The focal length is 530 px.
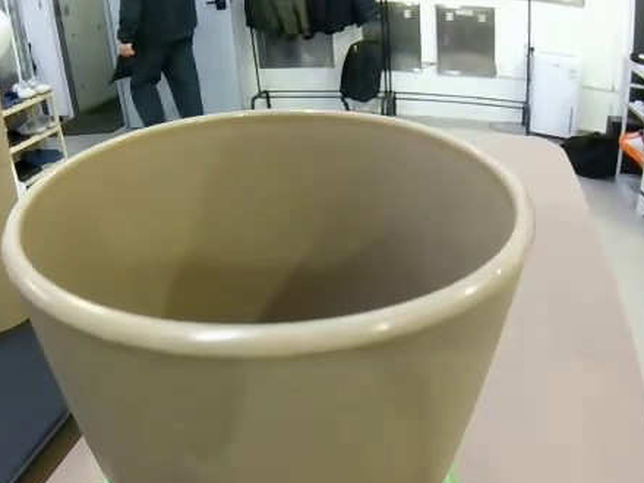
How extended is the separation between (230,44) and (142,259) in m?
3.95

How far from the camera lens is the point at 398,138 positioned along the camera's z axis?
10.6cm

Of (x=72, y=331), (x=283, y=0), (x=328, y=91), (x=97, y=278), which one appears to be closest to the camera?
(x=72, y=331)

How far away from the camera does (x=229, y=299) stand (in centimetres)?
12.6

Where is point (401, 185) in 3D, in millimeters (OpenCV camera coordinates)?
(16, -12, 108)

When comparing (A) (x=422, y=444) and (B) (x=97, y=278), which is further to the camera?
(B) (x=97, y=278)

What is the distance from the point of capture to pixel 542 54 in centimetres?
329.3

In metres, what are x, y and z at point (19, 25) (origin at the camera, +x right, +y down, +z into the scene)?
(-1.935, -1.492, 2.920)

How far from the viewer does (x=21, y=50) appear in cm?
310.1

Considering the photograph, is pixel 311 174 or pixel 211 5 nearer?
pixel 311 174

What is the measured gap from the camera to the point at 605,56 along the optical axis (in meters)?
3.28

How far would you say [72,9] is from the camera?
4.30 metres

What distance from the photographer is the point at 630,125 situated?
268.1 cm

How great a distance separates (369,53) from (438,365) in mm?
3755

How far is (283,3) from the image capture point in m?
3.43

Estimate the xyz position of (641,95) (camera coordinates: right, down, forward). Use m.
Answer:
(1.898, -0.901, 2.685)

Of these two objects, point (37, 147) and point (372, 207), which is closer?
point (372, 207)

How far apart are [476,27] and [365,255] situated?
12.632 feet

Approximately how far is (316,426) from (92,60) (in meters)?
5.41

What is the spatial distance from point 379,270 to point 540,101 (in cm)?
378.5

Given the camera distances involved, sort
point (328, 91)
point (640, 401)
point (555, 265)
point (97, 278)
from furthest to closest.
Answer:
point (328, 91) → point (555, 265) → point (640, 401) → point (97, 278)

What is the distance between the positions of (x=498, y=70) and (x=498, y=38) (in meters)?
0.24

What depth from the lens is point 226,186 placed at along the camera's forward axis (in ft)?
0.38
